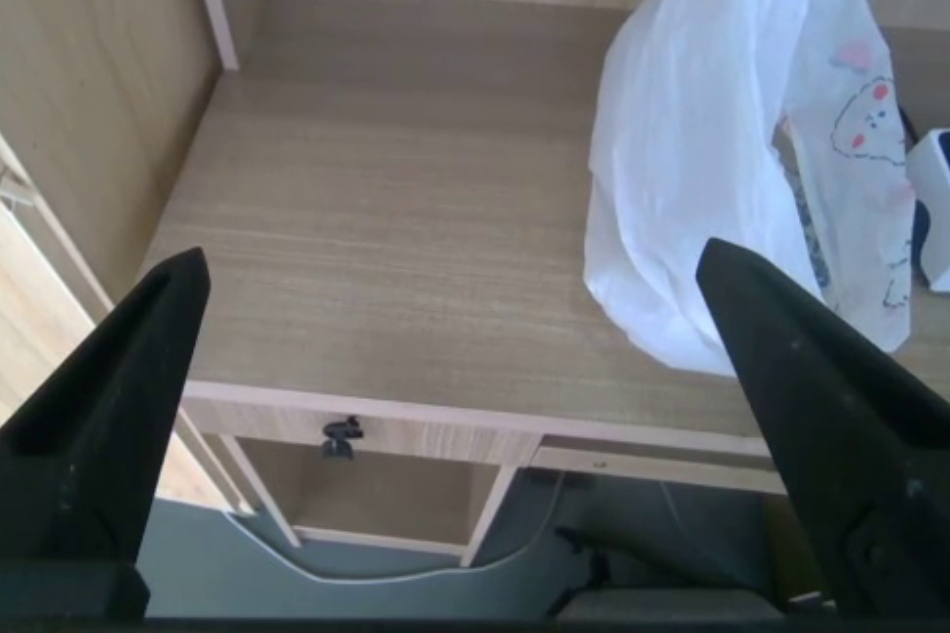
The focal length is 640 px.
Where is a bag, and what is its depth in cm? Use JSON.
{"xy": [743, 145], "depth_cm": 34.9}
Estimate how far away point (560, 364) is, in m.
0.430
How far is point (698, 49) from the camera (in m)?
0.382
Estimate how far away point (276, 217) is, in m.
0.499
